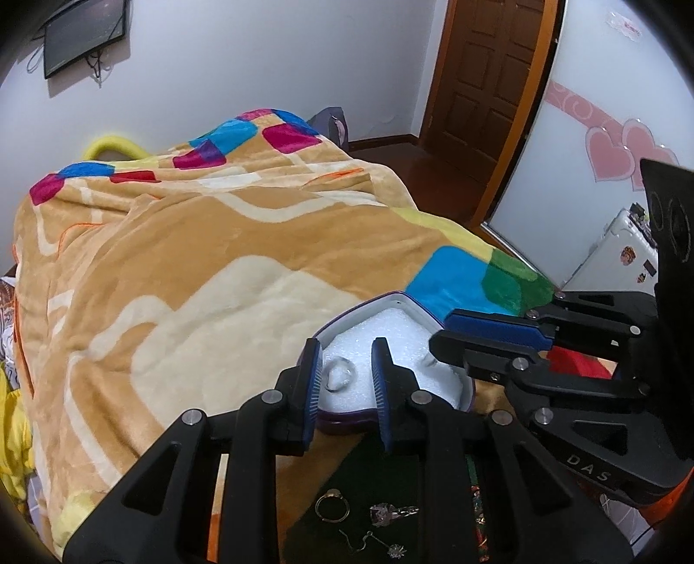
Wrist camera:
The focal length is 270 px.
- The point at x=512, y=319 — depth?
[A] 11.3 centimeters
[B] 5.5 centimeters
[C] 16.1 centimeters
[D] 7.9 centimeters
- [A] 11.3 centimeters
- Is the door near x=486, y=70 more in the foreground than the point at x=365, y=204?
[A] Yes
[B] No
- [B] No
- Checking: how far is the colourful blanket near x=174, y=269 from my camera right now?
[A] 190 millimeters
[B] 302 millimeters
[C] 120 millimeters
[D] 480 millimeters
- [A] 190 millimeters
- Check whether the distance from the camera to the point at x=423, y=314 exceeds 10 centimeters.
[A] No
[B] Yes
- [B] Yes
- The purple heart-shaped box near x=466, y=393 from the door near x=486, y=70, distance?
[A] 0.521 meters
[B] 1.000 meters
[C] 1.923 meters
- [C] 1.923 meters
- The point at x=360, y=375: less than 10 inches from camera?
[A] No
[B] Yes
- [B] Yes
